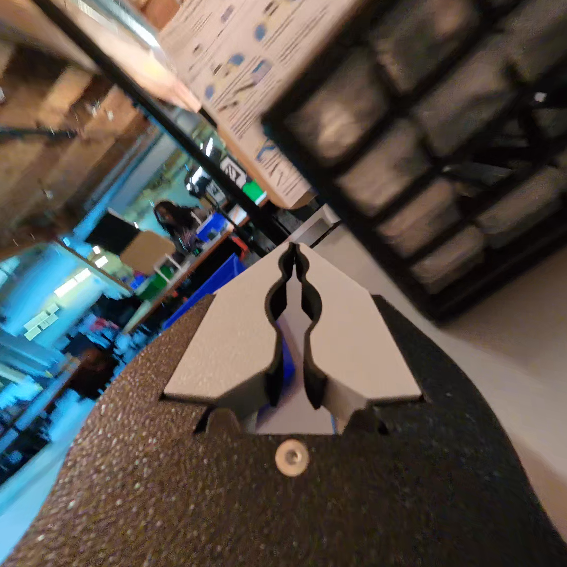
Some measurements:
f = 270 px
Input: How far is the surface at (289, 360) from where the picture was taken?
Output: 1.1 feet
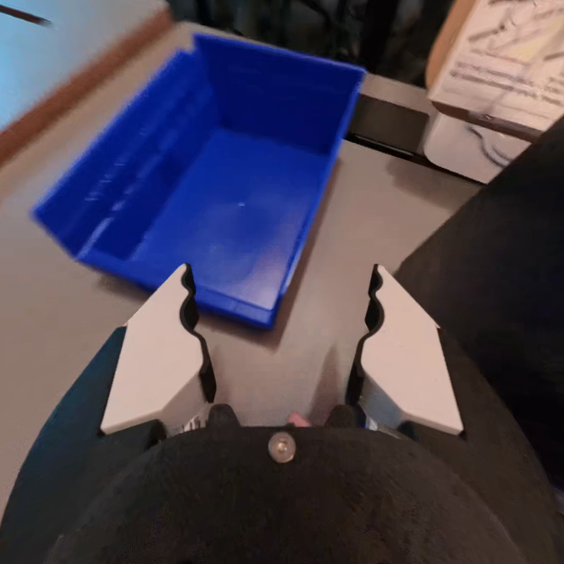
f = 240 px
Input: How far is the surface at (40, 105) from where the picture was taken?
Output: 1.2 feet
